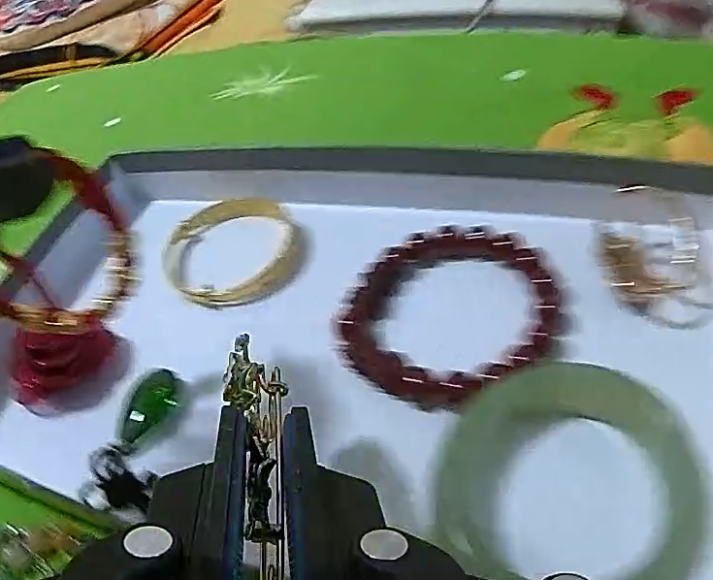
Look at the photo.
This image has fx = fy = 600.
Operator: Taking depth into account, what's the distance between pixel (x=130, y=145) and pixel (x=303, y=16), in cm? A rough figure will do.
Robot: 66
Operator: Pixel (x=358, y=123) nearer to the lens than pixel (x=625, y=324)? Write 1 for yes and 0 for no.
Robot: 0
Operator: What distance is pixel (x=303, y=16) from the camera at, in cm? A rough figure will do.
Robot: 91
